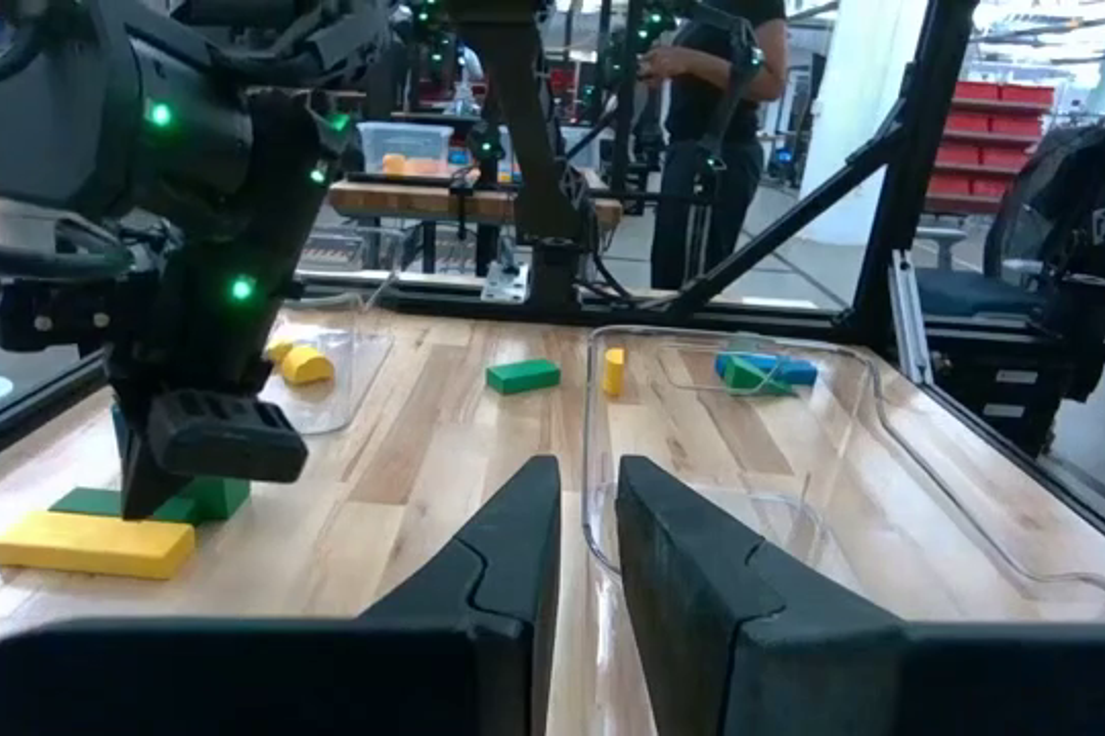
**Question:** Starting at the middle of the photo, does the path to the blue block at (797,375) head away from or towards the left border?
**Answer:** away from

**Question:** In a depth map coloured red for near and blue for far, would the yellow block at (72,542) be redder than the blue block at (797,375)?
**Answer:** yes

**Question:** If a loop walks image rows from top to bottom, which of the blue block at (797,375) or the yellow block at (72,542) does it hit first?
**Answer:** the blue block

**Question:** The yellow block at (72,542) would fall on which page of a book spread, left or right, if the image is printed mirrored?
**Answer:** right

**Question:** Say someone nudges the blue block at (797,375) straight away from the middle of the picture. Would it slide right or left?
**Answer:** right

